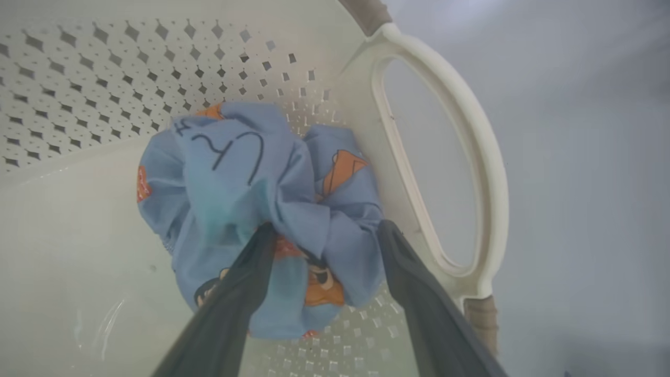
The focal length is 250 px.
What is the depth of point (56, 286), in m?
0.178
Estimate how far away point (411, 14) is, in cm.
32.0
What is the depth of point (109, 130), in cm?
14.6
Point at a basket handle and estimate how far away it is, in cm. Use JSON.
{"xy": [391, 45], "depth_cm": 10.2}
